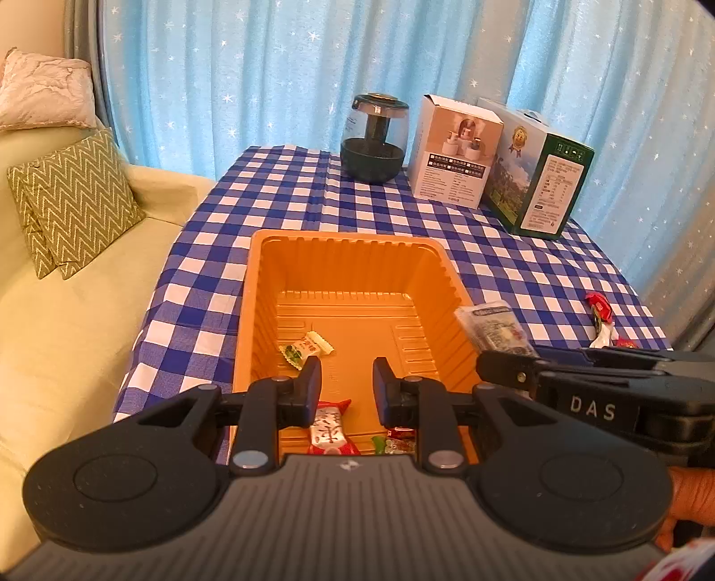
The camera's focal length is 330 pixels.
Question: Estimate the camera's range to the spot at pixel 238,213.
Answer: Maybe 0.479 m.

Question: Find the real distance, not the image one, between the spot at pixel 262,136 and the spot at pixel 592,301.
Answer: ~0.960 m

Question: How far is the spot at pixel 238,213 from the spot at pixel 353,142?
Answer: About 0.267 m.

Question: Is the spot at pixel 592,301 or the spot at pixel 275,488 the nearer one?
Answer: It looks like the spot at pixel 275,488 is nearer.

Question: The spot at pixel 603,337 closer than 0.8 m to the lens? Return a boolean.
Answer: true

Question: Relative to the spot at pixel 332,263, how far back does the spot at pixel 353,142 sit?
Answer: The gap is 0.228 m.

